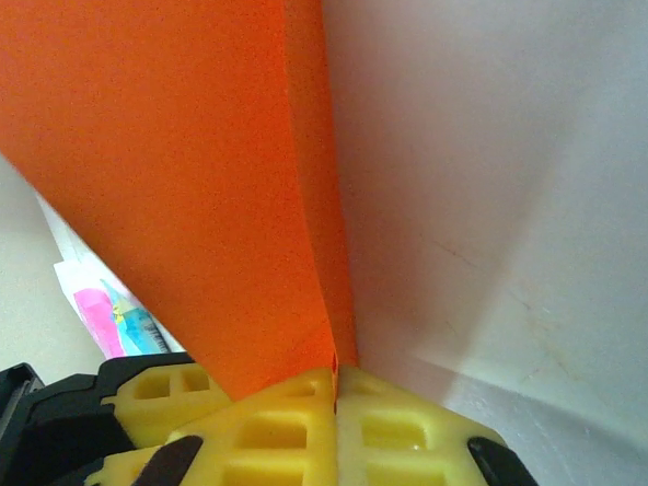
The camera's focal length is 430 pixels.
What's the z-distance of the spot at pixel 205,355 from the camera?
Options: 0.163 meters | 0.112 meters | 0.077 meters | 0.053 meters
0.112 meters
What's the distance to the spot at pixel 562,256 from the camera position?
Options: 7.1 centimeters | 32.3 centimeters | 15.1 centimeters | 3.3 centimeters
7.1 centimeters
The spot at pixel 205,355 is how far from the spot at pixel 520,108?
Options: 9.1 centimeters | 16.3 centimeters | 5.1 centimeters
9.1 centimeters
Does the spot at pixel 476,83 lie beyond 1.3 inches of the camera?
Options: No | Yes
Yes
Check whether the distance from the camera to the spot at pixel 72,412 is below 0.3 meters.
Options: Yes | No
Yes
